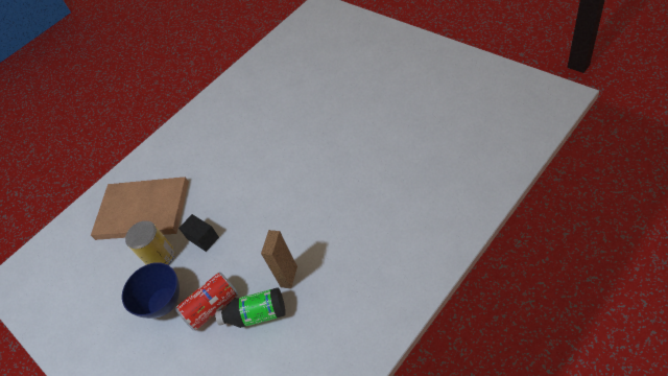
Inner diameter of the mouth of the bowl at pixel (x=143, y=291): 121 millimeters
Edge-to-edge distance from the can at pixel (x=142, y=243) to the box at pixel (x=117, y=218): 27 millimeters
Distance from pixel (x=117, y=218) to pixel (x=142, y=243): 216 millimeters
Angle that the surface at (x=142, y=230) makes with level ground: 0°
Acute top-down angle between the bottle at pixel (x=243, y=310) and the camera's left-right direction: 11°
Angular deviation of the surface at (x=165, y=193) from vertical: 90°
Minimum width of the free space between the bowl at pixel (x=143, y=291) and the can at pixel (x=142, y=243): 22 millimeters
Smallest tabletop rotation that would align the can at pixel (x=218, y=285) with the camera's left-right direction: 41°
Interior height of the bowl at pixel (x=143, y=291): 67 millimeters
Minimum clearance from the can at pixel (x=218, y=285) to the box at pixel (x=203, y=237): 100 millimeters
